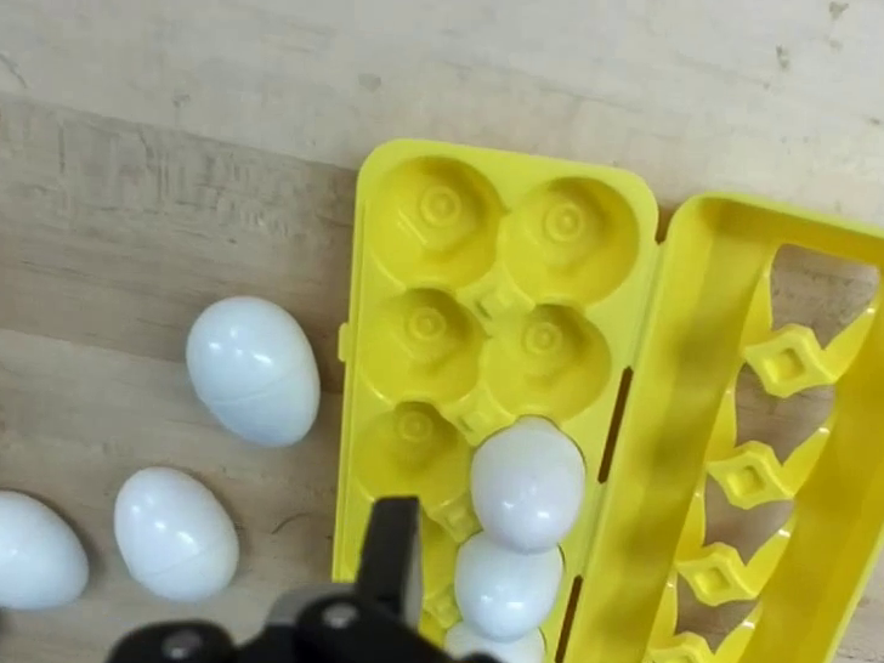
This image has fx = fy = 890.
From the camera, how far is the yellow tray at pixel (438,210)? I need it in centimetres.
32.1 centimetres
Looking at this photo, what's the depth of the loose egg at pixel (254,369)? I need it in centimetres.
32.1 centimetres
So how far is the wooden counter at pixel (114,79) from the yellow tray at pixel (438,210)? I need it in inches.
4.7 inches
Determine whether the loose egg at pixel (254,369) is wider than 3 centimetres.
Yes
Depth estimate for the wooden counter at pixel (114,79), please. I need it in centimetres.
30.9 centimetres
